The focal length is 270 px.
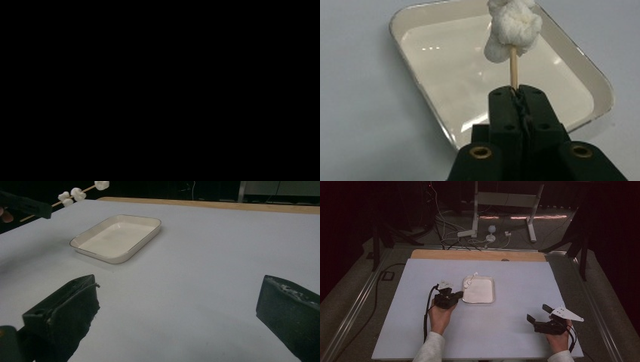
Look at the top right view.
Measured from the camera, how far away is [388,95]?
0.192 m

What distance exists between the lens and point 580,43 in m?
0.283

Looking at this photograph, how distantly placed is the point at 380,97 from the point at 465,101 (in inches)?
2.34

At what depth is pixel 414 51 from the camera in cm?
21.9

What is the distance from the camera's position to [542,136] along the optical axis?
0.074m

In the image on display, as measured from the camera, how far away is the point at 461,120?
19.2 cm

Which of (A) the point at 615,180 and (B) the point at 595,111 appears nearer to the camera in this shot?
(A) the point at 615,180

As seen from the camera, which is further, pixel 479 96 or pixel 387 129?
pixel 479 96

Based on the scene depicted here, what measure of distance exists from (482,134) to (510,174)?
1.6cm

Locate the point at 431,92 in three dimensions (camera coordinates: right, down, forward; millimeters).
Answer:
(-35, 2, 200)

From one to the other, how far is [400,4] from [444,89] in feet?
0.335

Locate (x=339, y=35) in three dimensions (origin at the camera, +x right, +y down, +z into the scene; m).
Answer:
(-0.109, -0.042, 0.214)

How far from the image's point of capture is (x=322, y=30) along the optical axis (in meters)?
0.213

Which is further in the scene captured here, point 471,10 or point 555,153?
point 471,10

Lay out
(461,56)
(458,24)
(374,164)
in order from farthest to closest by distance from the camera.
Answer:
(458,24), (461,56), (374,164)

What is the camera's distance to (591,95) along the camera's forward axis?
234 mm

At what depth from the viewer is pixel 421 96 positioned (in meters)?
0.198

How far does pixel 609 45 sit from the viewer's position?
0.293 metres

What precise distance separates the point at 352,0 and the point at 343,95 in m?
0.101

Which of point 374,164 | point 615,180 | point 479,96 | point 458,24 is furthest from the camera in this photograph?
point 458,24

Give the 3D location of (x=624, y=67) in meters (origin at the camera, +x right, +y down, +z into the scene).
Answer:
(0.150, -0.025, 0.277)

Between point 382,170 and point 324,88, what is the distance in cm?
7.2
